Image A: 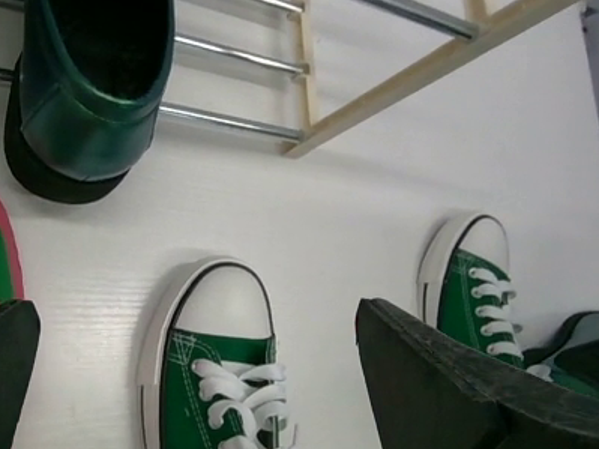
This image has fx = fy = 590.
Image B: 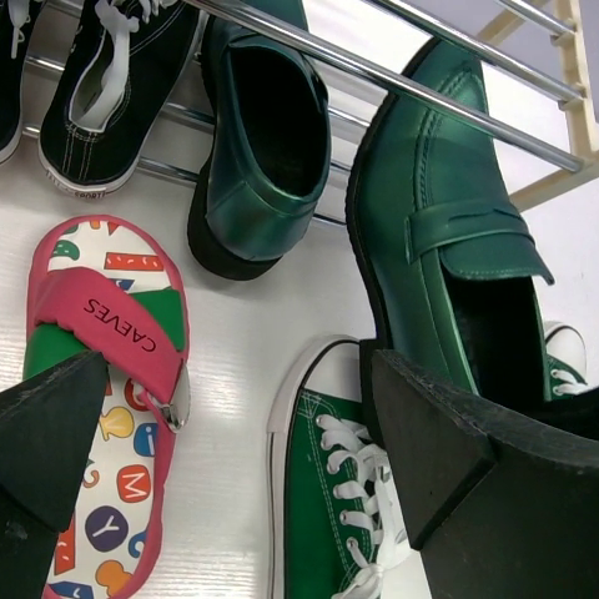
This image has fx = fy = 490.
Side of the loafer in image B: right.
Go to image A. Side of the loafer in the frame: left.
